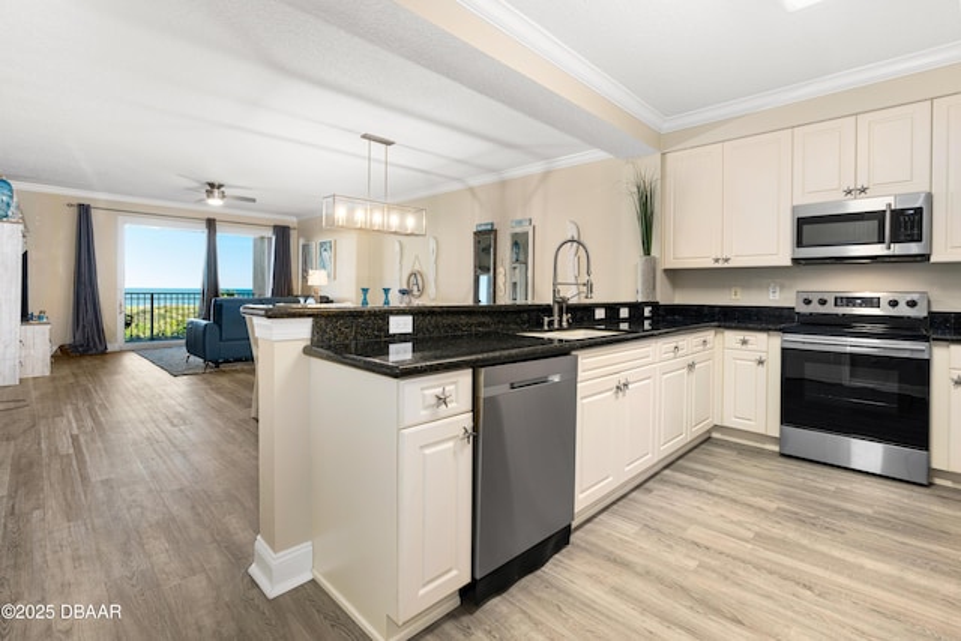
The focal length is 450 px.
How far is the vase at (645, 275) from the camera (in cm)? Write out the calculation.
Opposite edges: (647, 255), (646, 301)
Real span ≈ 38.7 cm
Span in pixels = √((647 − 646)² + (301 − 255)²) = 46 px
Depth = focal length × real span ÷ span in pixels = 450 × 38.7 ÷ 46 = 378.6 cm
